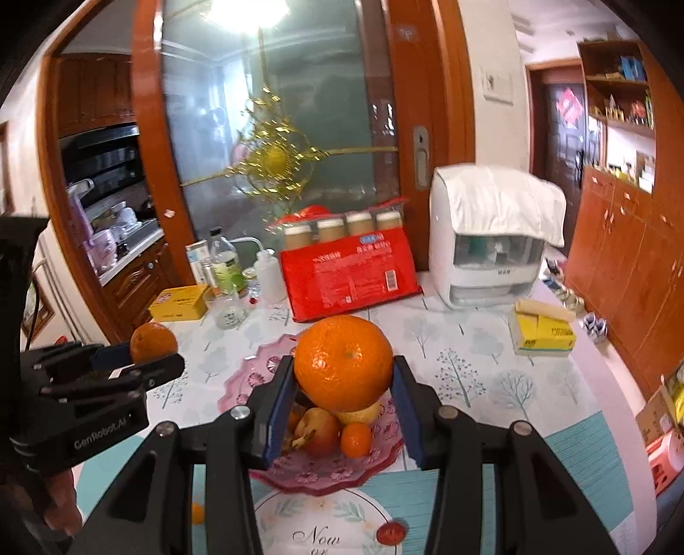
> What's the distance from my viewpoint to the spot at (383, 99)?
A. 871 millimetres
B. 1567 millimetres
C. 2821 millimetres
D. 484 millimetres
D
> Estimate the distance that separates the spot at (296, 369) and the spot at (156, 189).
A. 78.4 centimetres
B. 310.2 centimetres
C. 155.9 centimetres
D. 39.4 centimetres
A
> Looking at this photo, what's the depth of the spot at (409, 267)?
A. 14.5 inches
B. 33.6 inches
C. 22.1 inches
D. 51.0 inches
C
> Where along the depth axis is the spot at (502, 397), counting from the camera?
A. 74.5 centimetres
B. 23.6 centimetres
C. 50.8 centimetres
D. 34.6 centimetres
D
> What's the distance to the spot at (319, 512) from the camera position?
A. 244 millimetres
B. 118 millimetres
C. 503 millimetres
A
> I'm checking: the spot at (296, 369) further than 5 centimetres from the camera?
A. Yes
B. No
A
